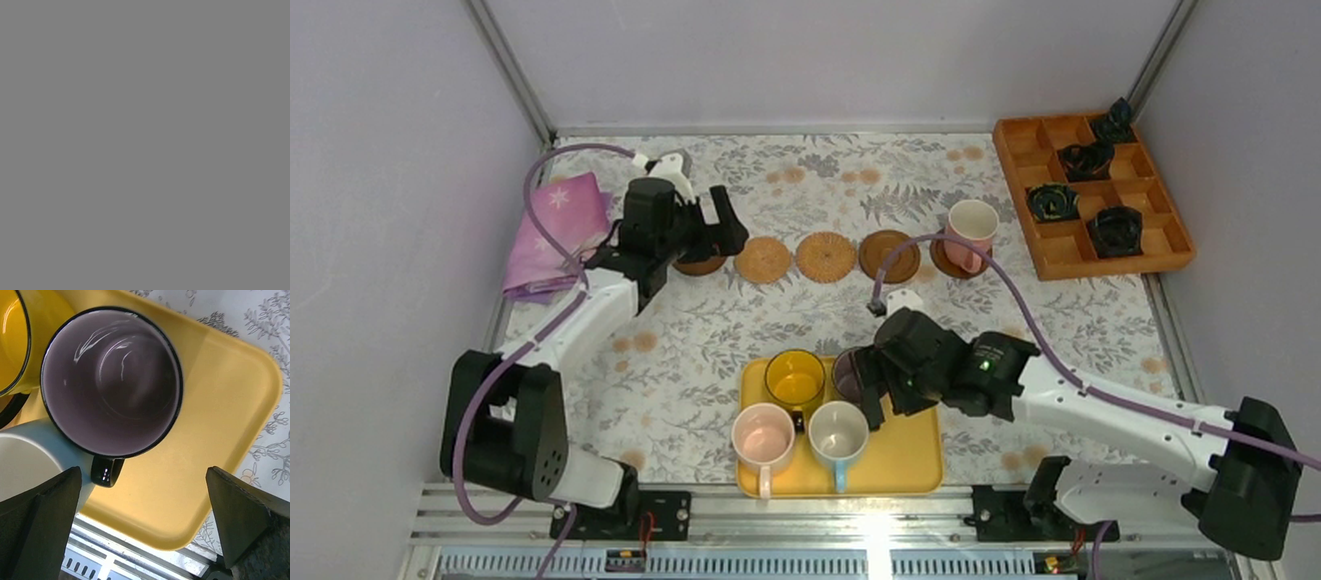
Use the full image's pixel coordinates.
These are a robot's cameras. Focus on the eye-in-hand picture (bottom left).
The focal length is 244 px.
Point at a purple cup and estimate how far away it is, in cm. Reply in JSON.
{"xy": [112, 383], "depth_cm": 20.7}
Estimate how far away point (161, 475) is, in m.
0.25
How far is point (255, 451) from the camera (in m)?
0.23
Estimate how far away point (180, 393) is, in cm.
13.8
